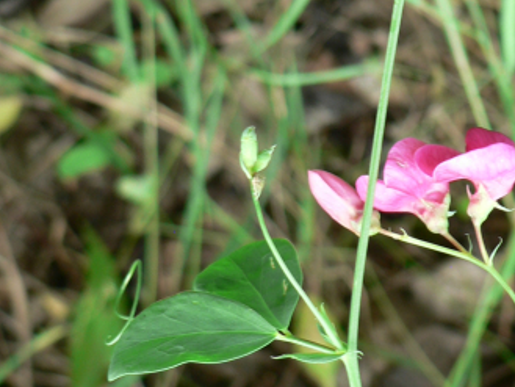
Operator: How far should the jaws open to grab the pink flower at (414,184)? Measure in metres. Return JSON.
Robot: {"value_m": 0.019}
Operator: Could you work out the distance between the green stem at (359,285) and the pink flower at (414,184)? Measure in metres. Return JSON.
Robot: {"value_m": 0.026}
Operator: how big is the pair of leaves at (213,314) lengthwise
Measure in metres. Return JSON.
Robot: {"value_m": 0.041}
